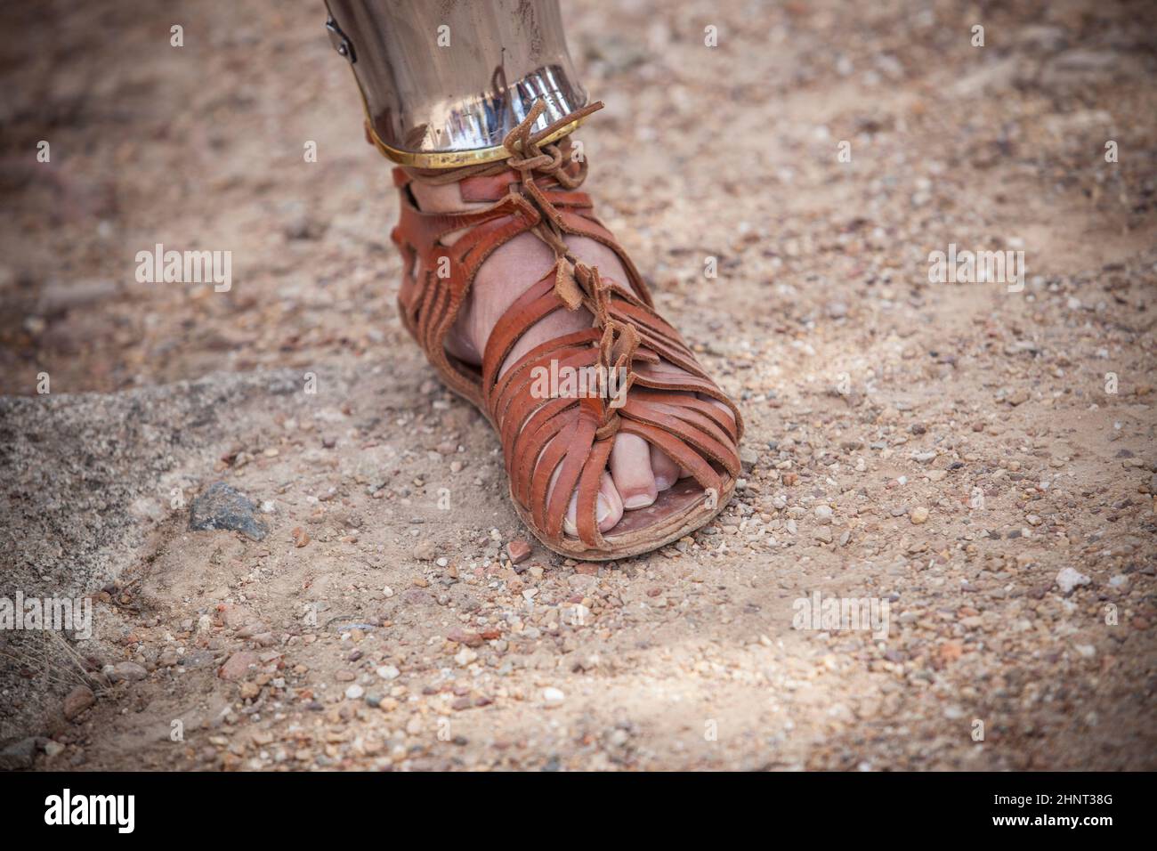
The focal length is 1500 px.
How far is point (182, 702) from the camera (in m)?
0.661
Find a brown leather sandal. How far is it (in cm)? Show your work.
Location: (590, 349)
Opposite edges: (462, 168), (674, 539)
Size in pixels = √((674 − 462)² + (539 − 168)²) = 427 px
Real size ≈ 20.3 cm
Distance = focal length × real size ÷ size in pixels = 1500 × 20.3 ÷ 427 = 71.3 cm
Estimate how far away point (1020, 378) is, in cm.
78.1
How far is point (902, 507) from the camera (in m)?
0.712
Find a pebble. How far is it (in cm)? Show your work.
Location: (226, 512)
Opposite edges: (192, 503), (269, 527)
Size in pixels = √((269 − 192)² + (527 − 503)²) = 81 px
Real size ≈ 4.0 cm
Distance = focal length × real size ÷ size in pixels = 1500 × 4.0 ÷ 81 = 74.1 cm
